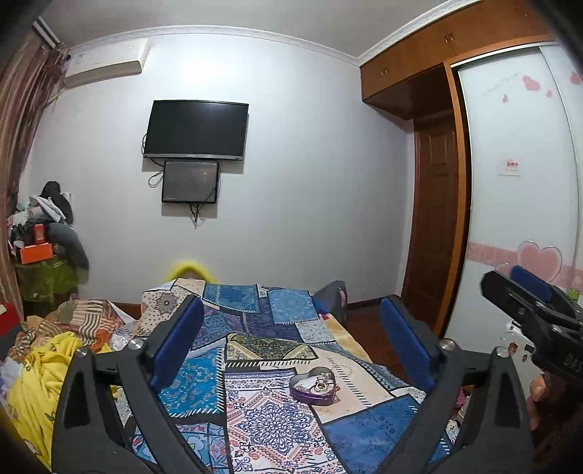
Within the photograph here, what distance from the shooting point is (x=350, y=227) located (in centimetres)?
191.8

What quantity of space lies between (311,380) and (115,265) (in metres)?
1.63

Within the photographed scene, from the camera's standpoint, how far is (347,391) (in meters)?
0.39

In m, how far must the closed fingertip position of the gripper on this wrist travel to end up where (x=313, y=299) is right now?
0.92

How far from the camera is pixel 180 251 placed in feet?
4.82

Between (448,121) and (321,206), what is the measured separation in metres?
1.50

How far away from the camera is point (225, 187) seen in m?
1.52

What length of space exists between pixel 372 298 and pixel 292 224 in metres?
1.20

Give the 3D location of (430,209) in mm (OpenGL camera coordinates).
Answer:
(1324, 250, -1840)

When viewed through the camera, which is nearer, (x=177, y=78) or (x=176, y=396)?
(x=176, y=396)

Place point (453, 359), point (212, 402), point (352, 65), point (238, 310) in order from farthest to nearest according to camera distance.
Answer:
1. point (352, 65)
2. point (238, 310)
3. point (212, 402)
4. point (453, 359)

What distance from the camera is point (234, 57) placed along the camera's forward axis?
1355 millimetres

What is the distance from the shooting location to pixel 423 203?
1.94 m

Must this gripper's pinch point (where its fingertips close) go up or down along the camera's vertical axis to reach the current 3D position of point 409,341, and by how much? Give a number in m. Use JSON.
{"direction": "down", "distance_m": 0.023}

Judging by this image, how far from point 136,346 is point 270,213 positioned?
161.4cm

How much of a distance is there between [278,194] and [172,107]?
1.04 metres

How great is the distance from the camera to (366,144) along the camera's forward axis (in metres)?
1.87

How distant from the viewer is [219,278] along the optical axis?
159.5cm

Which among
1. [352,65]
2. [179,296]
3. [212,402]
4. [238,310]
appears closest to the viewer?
[212,402]

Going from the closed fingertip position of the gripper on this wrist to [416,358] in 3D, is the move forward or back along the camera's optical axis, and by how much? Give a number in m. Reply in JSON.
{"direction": "back", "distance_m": 0.041}

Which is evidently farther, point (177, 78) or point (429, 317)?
point (429, 317)

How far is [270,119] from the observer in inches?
60.93

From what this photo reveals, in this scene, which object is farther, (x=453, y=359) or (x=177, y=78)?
(x=177, y=78)

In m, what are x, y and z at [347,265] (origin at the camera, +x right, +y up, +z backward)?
(0.497, -0.269, -1.969)

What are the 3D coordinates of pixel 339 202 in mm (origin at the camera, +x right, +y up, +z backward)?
(396, 272, -1845)

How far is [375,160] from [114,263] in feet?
7.84

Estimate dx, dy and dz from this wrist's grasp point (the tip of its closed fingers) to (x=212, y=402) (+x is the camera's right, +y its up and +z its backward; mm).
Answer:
(-150, -283, -187)
